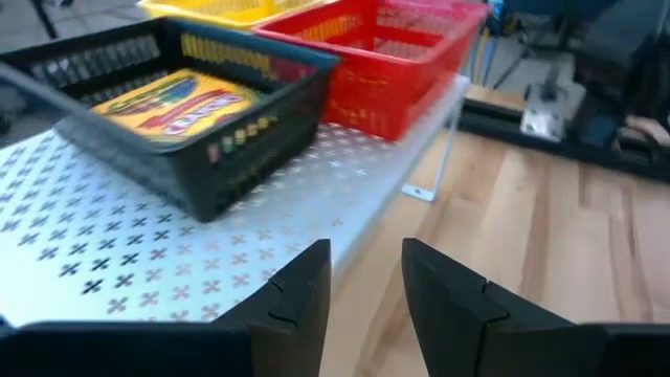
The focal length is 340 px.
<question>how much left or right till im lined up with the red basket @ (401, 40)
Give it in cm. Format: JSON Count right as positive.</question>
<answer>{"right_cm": 4.6}</answer>
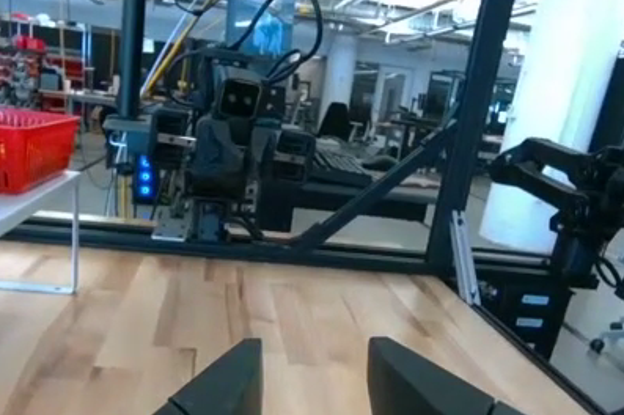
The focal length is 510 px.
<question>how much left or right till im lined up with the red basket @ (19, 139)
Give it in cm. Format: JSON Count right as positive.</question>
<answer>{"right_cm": -20.7}</answer>
